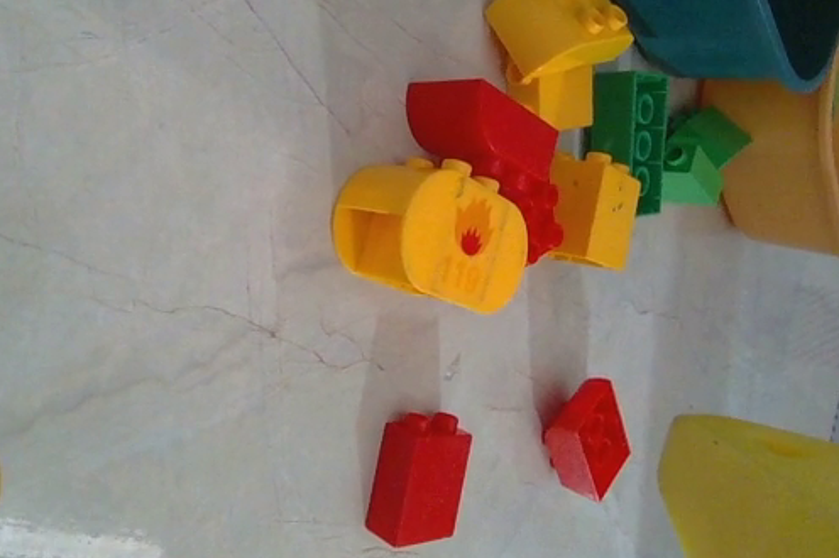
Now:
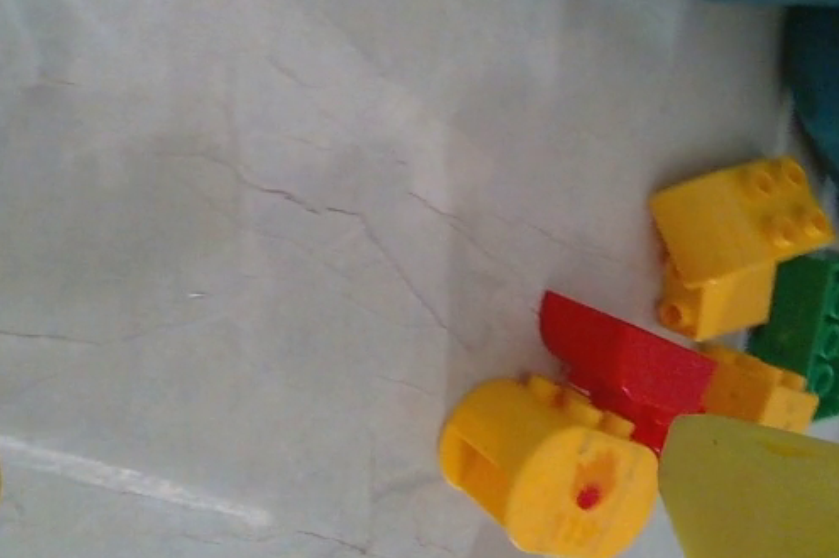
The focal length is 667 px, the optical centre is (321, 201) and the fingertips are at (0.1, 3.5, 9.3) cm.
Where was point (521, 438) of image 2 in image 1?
[405, 187]
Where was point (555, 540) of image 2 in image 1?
[447, 283]
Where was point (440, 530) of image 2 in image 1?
[343, 318]
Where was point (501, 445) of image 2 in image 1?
[388, 196]
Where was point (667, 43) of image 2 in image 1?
out of view
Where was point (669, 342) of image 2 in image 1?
[519, 106]
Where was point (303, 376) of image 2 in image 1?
[198, 137]
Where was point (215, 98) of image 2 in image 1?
out of view
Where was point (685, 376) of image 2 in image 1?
[537, 138]
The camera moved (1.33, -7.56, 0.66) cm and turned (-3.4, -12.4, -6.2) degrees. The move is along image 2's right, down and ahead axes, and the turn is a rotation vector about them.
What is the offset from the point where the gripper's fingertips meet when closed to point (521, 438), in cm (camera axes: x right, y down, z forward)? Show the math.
Same point in image 1: (405, 187)
Lens distortion: small
Without the rotation = (405, 187) rotated by (3.4, 12.4, 6.2) degrees = (562, 163)
Parallax in y = 163 - 438 = -275 px
Pixels from centre = 163 - 201 = -38 px
Depth = (focal length * move down - pixels from centre * move ahead) / parallax = (667 * (-7.56) - (-38) * 0.66) / (-275) = (-5042.52 - (-25.08)) / (-275) = -5017.44 / (-275) = 18.2 cm
Right of the camera = (x - centre x) * depth / focal length = (521 - 321) * 18.2 / 667 = 5.5 cm
Down from the camera = (y - centre y) * depth / focal length = (438 - 201) * 18.2 / 667 = 6.5 cm
Offset = (right, down, depth) - fingertips = (5.5, 6.5, 18.2) - (0.1, 3.5, 9.3) = (5.4, 3.0, 8.9) cm
Would the fingertips close on that exact spot? no
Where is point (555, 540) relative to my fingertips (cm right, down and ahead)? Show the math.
Same point in image 1: (447, 283)
Lens distortion: small
Without the rotation = (447, 283) rotated by (3.4, 12.4, 6.2) degrees = (596, 269)
Parallax in y = 269 - 540 = -271 px
Pixels from centre = 269 - 201 = 68 px
Depth = (focal length * move down - pixels from centre * move ahead) / parallax = (667 * (-7.56) - 68 * 0.66) / (-271) = (-5042.52 - 44.88) / (-271) = -5087.4 / (-271) = 18.8 cm
Right of the camera = (x - centre x) * depth / focal length = (555 - 321) * 18.8 / 667 = 6.6 cm
Down from the camera = (y - centre y) * depth / focal length = (540 - 201) * 18.8 / 667 = 9.6 cm
Offset = (right, down, depth) - fingertips = (6.6, 9.6, 18.8) - (0.1, 3.5, 9.3) = (6.5, 6.1, 9.5) cm
Would the fingertips close on that exact spot? no
